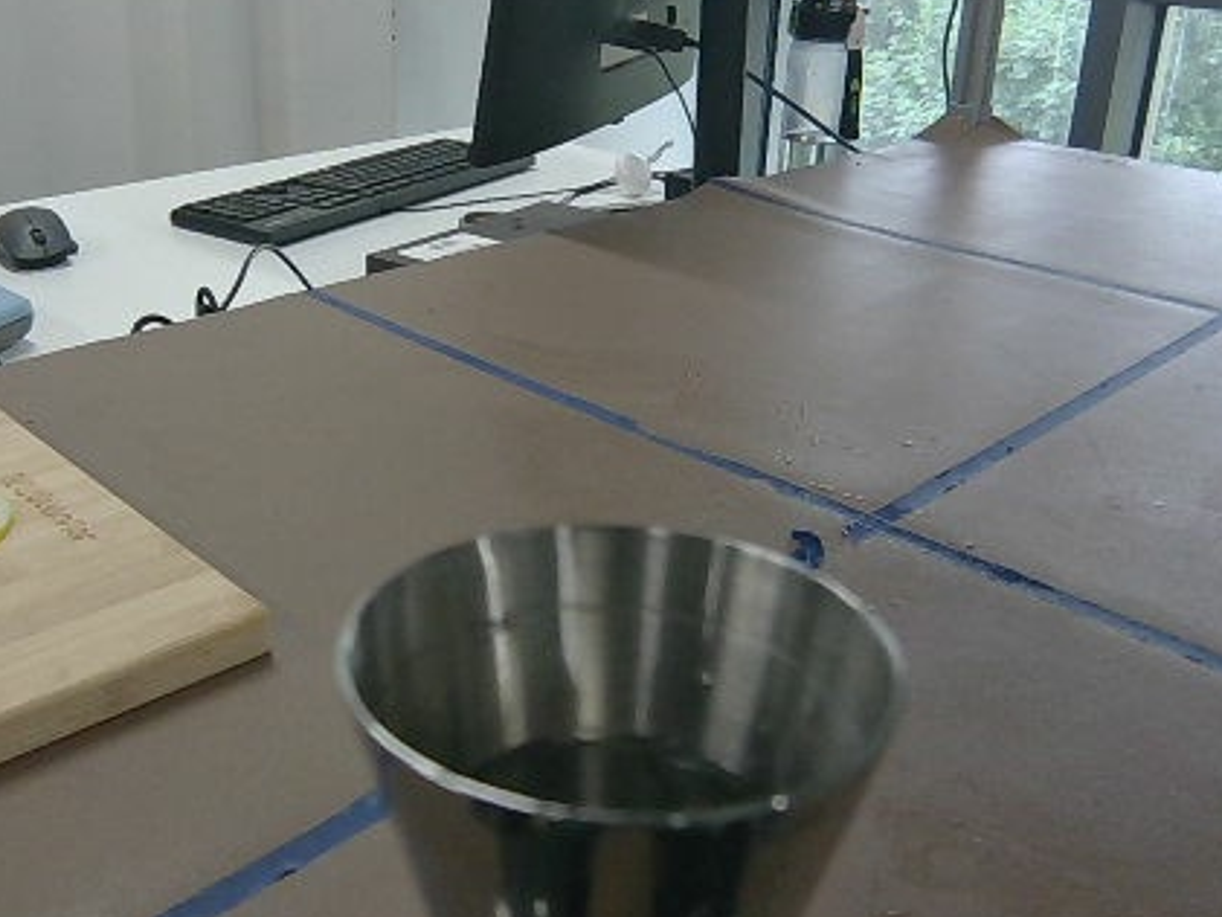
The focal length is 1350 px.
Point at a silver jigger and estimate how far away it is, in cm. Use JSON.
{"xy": [625, 724], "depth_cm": 19.5}
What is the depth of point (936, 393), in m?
0.695
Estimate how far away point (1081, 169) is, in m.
1.184
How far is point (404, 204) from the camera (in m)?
1.411
